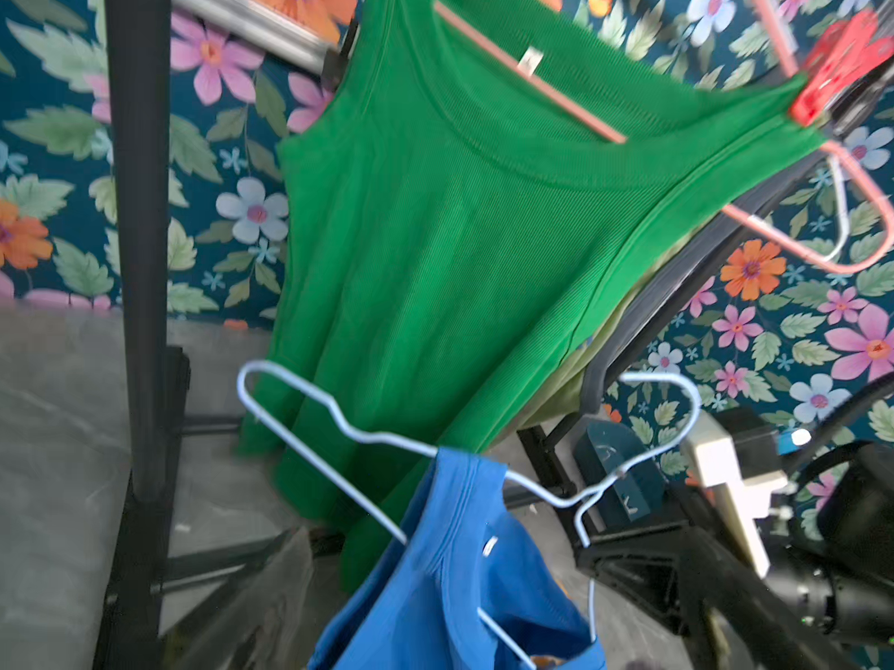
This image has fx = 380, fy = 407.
From the hand camera's perspective, the blue fabric at pixel (410, 621) is offset from the gripper centerline by 18.2 centimetres down.
For the fingertips to be even with the red clothespin, the arm must advance 16.0 centimetres.
Lining up the fingers on the red clothespin means moving them 17.0 centimetres to the right and 11.9 centimetres up.
Seen from the wrist camera, the blue fabric at pixel (410, 621) is offset from the fingertips by 5.8 centimetres to the left.
Along the tool axis, the blue fabric at pixel (410, 621) sits beyond the tool tip by 7.9 centimetres.
